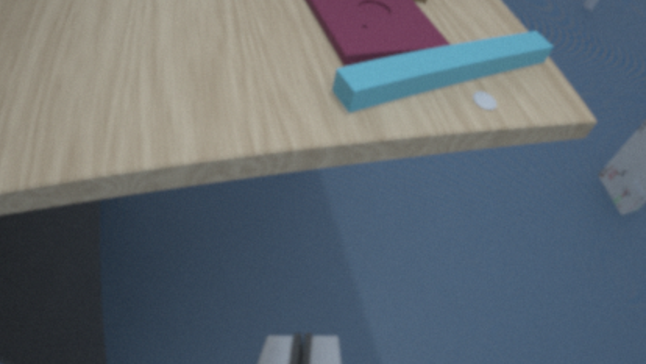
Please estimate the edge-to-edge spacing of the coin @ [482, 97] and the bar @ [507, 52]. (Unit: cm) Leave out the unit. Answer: 1.7
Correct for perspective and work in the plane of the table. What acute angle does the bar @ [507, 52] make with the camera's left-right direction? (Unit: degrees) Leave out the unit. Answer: 28
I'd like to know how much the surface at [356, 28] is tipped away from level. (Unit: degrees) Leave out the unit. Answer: 1
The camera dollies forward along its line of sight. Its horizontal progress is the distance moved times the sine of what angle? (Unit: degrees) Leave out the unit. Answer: 37
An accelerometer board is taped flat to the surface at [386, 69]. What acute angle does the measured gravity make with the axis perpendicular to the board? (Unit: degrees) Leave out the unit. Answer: 0
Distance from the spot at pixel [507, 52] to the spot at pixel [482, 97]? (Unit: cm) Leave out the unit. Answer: 6.5
